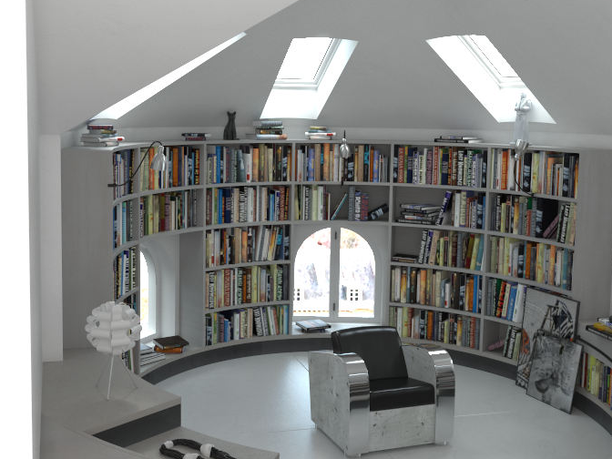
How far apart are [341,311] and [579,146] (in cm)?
2777

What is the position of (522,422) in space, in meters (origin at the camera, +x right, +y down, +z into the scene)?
(1.63, 1.46, 6.36)

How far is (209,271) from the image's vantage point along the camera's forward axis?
737 cm

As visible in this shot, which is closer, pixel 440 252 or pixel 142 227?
pixel 142 227

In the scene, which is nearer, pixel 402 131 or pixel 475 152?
pixel 475 152

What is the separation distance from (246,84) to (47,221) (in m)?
2.56

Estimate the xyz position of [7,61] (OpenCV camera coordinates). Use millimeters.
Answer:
(-931, -524, 2440)

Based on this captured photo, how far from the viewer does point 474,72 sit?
23.3ft

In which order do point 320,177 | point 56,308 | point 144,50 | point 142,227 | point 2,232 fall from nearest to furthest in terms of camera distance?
1. point 2,232
2. point 144,50
3. point 56,308
4. point 142,227
5. point 320,177

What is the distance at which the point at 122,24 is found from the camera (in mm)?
3754

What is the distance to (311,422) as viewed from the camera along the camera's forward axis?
20.3 feet

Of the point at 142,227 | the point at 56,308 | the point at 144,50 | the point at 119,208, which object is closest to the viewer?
the point at 144,50

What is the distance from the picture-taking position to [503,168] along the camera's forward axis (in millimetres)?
7216

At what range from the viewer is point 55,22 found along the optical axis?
3.66 m

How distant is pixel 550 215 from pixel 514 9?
217cm

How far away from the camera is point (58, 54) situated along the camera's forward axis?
3969mm

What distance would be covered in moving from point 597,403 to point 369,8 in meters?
3.51

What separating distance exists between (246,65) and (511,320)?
322 cm

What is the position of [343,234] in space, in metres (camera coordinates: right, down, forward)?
(1.57, 0.20, 34.18)

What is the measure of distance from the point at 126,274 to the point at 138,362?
2.59 ft

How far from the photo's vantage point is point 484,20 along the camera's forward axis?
593 cm

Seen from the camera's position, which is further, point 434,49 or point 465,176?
point 465,176

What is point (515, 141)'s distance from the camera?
7.14m
